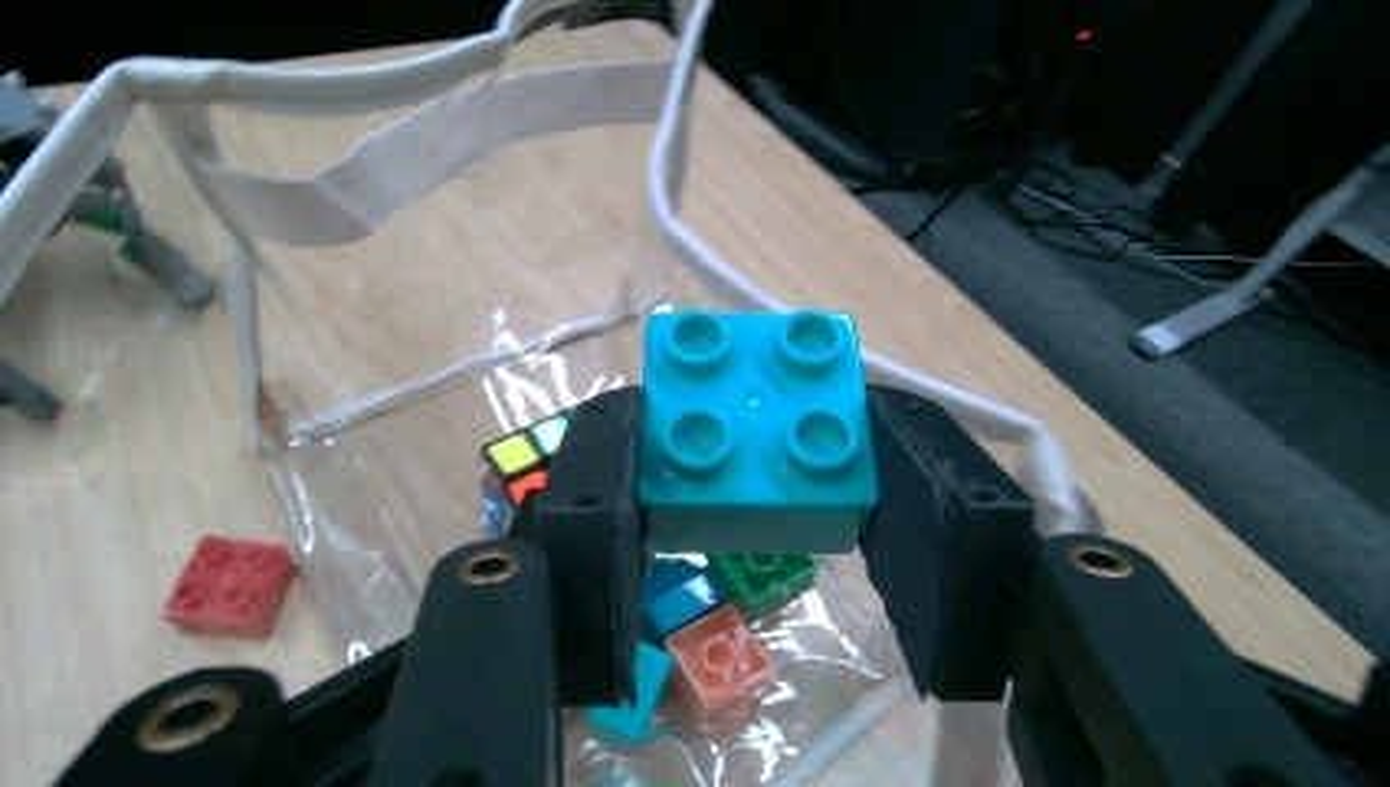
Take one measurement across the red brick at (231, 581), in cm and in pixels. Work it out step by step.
True span: about 3.4 cm
Edge pixels: (222, 633), (240, 540)
Span in the image = sqrt((240 - 222)^2 + (633 - 540)^2) = 95 px
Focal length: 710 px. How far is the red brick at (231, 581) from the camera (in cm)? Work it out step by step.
Depth = focal length * true span / span in the image = 710 * 3.4 / 95 = 25.4 cm
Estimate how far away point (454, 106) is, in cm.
23.8
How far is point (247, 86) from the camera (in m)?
0.154
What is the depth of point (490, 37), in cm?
19.1
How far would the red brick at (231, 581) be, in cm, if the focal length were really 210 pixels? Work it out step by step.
Depth = focal length * true span / span in the image = 210 * 3.4 / 95 = 7.5 cm
